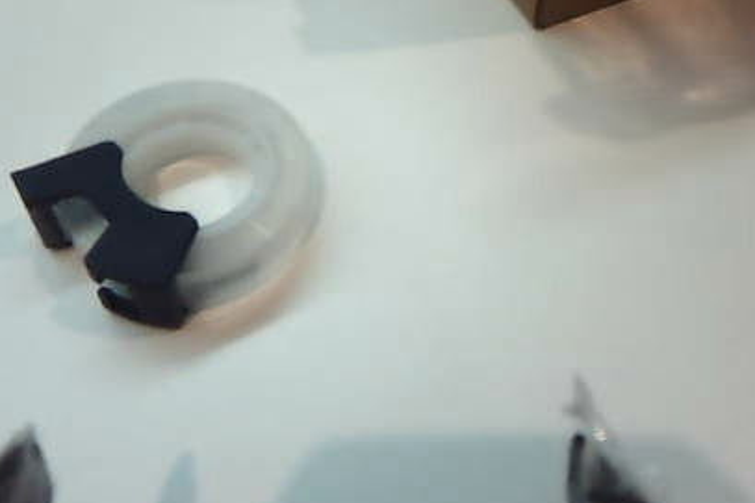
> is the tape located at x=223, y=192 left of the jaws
Yes
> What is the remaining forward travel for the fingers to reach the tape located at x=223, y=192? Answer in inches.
3.4
